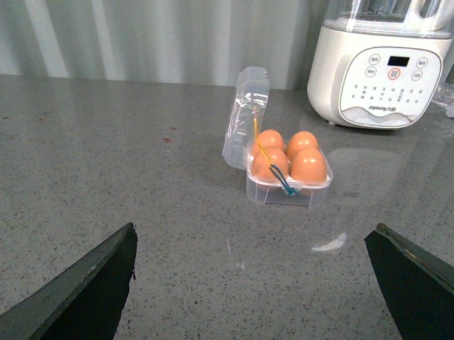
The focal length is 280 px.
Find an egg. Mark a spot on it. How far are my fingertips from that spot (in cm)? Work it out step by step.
Where the fingertips would meet: pixel (251, 233), depth ≈ 10.2 cm
Egg: pixel (303, 139), depth ≈ 35.2 cm
Ahead = object depth − fingertip depth = 35.2 − 10.2 = 25.0 cm
Right of the fingertips ≈ 8.7 cm
Down from the fingertips ≈ -6.4 cm
Straight-line distance = √(ahead² + right² + down²) = √(25.0² + 8.7² + (-6.4)²) = 27.2 cm
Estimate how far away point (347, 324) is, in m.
0.216
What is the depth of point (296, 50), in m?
0.710
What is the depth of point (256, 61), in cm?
72.7
